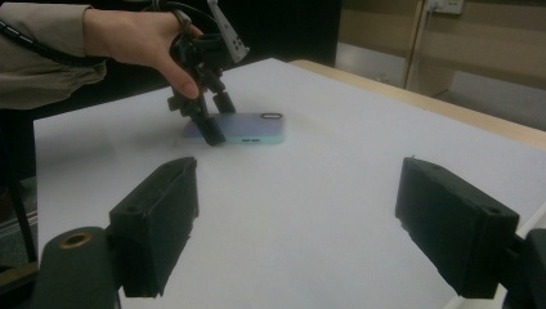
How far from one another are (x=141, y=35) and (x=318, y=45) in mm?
1335

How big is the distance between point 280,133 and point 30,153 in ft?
2.809

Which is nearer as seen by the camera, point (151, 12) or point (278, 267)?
point (278, 267)

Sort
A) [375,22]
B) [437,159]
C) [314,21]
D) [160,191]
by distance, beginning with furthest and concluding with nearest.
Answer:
1. [375,22]
2. [314,21]
3. [437,159]
4. [160,191]

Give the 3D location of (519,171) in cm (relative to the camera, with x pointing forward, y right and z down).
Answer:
(30.2, 26.8, 1.9)

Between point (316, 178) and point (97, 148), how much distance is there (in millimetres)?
306

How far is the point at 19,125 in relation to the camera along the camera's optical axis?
2.588 ft

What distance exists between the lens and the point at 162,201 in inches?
2.75

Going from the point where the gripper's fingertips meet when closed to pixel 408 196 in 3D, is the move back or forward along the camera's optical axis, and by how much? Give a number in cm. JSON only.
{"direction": "back", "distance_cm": 2.0}

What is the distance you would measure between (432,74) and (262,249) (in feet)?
6.403

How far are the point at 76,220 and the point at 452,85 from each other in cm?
245.2

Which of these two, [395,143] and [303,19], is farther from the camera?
[303,19]

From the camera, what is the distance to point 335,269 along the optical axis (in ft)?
0.722

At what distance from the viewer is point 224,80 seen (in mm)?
578

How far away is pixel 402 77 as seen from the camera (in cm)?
173.6

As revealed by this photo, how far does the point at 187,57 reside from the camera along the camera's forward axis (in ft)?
1.070

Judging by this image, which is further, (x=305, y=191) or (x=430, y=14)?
(x=430, y=14)

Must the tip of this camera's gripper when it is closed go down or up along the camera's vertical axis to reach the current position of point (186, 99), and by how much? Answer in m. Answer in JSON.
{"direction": "up", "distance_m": 0.071}

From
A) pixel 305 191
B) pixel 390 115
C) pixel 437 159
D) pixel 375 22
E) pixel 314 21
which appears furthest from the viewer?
pixel 375 22

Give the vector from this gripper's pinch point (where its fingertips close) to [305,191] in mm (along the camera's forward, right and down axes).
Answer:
(184, 26, 32)

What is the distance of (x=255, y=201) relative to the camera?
28.9 centimetres

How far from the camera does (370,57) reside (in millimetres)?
2657

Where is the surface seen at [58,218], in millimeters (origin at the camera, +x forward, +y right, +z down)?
(283, -219, 65)

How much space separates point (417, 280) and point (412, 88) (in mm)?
1771

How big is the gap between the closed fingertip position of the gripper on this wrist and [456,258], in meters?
0.059

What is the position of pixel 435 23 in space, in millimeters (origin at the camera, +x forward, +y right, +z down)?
(1460, 855, -689)

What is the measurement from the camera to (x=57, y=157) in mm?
375
